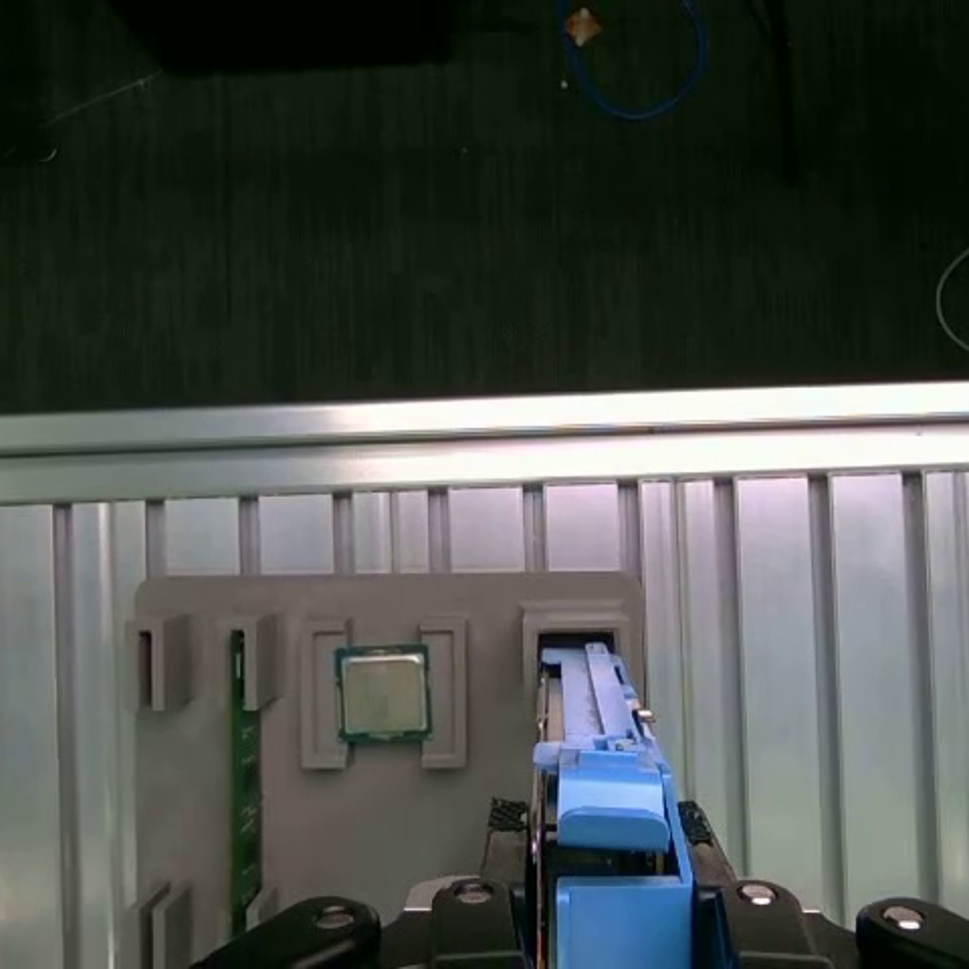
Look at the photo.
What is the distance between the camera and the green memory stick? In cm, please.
I'd estimate 31 cm.
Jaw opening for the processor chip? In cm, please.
Maybe 4 cm.
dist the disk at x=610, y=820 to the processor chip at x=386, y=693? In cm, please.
Close to 20 cm.
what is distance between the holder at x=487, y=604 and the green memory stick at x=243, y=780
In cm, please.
Roughly 12 cm.
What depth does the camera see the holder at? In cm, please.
The depth is 32 cm.
